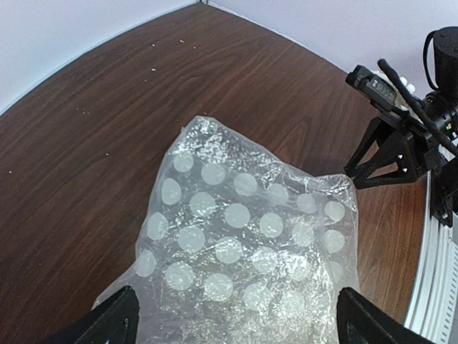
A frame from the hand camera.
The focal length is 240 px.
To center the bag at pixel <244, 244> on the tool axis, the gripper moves 0.8 cm right and 8.4 cm down.
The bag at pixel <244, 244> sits 25.6 cm from the camera.
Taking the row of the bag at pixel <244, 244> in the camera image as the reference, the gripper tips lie below it.
